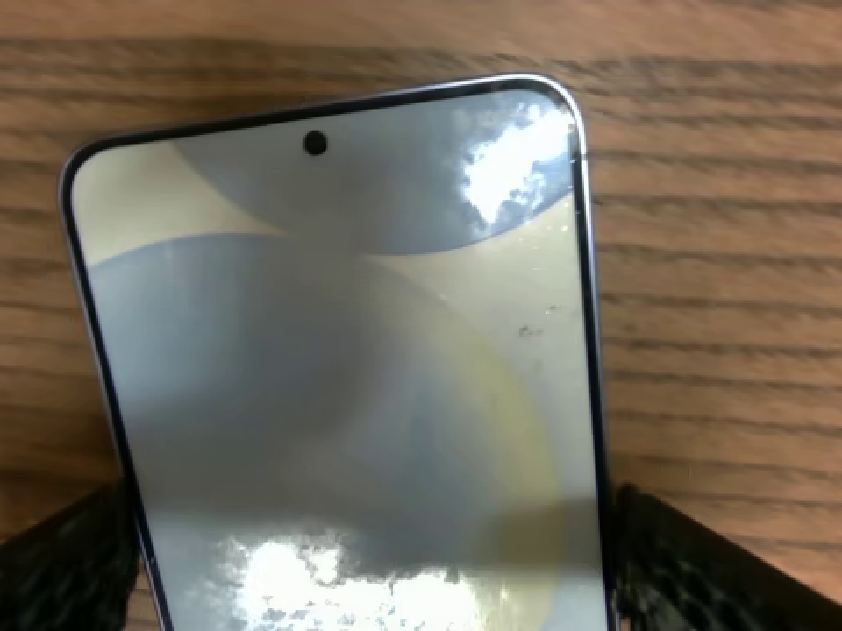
Measured from the fingertips, the phone at [334, 251] is 4 centimetres away.
